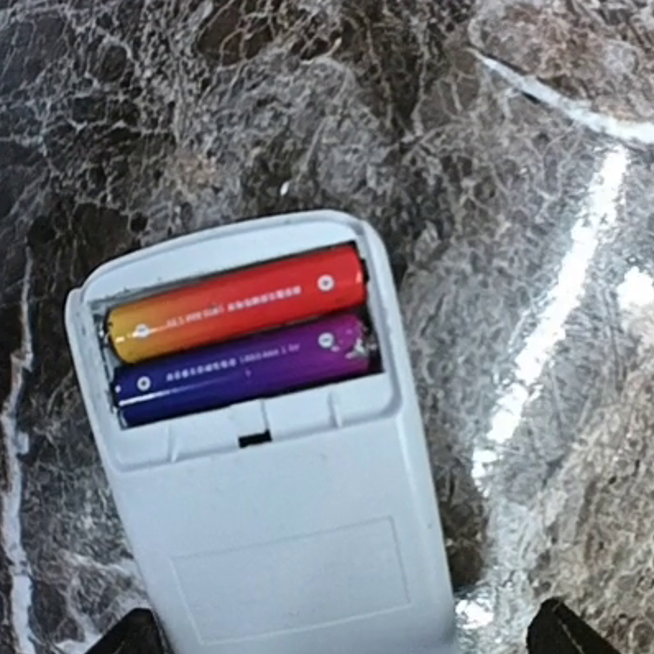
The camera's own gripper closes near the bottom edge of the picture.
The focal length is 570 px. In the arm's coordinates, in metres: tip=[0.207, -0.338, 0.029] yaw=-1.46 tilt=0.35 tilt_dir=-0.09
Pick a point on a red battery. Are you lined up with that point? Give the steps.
Red battery: at (273, 294)
Going straight down, the gripper lands at: (348, 637)
Error right in the picture ≈ -0.010 m
Error up in the picture ≈ 0.062 m
Picture right, in the arm's axes = (cos(yaw), sin(yaw)) = (cos(-1.46), sin(-1.46)) = (0.111, -0.994)
Picture up, in the arm's axes = (-sin(yaw), cos(yaw)) = (0.994, 0.111)
Move = error right × picture right + error up × picture up = -0.010 × (0.111, -0.994) + 0.062 × (0.994, 0.111) = (0.061, 0.017) m
New position = tip + move = (0.207, -0.338) + (0.061, 0.017) = (0.268, -0.321) m
Distance to move = √(0.061² + 0.017²) = 0.063 m
Lined up (within 0.02 m)? 0.063 ≥ 0.02, so no
